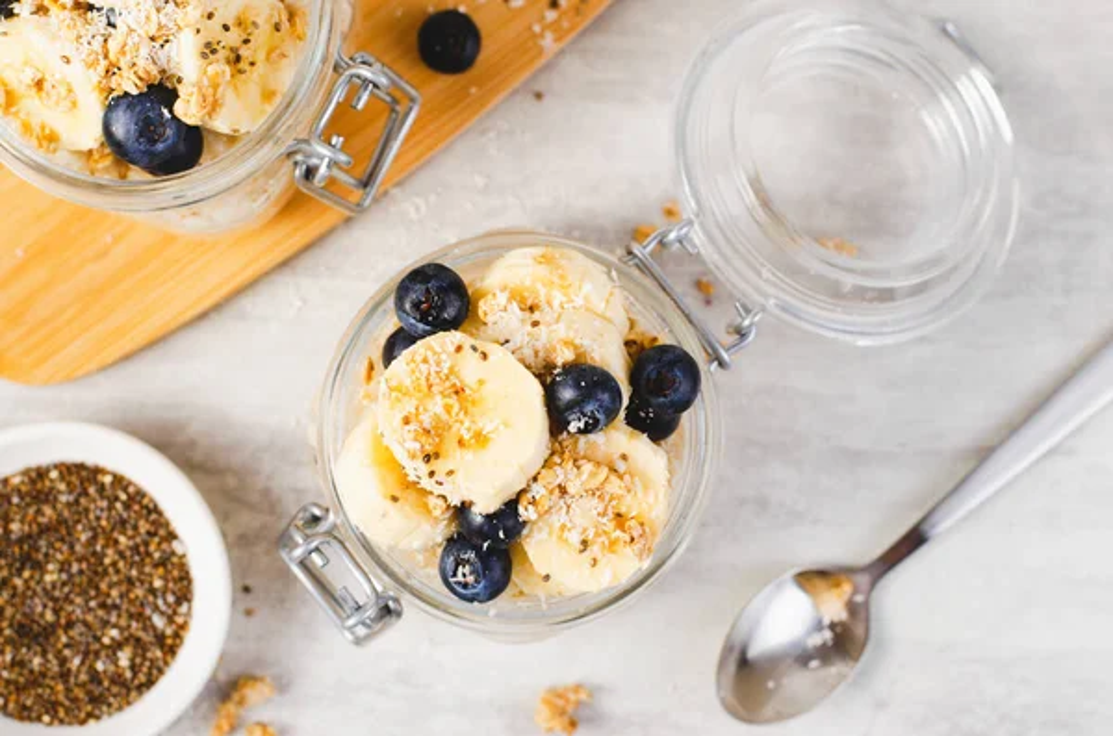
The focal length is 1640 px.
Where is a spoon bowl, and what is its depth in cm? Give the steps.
Pixel: (794, 644)
Endpoints: (729, 712), (863, 571)
Span in the image = √((863 - 729)² + (712 - 571)²) = 195 px
True span ≈ 4.5 cm
Depth = focal length × true span / span in the image = 1640 × 4.5 / 195 = 37.8 cm
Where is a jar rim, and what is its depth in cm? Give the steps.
Pixel: (564, 605)
Endpoints: (334, 356), (694, 527)
Span in the image = √((694 - 334)² + (527 - 356)²) = 399 px
True span ≈ 7.7 cm
Depth = focal length × true span / span in the image = 1640 × 7.7 / 399 = 31.6 cm
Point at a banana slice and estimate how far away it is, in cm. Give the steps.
Pixel: (464, 419)
Endpoints: (403, 353), (524, 486)
Span in the image = √((524 - 403)² + (486 - 353)²) = 180 px
True span ≈ 3.1 cm
Depth = focal length × true span / span in the image = 1640 × 3.1 / 180 = 28.2 cm
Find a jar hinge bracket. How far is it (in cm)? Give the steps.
Pixel: (331, 151)
Endpoints: (323, 201), (388, 67)
Span in the image = √((388 - 323)² + (201 - 67)²) = 149 px
True span ≈ 3.0 cm
Depth = focal length × true span / span in the image = 1640 × 3.0 / 149 = 33.0 cm
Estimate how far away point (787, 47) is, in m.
0.371
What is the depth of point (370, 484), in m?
0.291
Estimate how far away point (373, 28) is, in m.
0.361
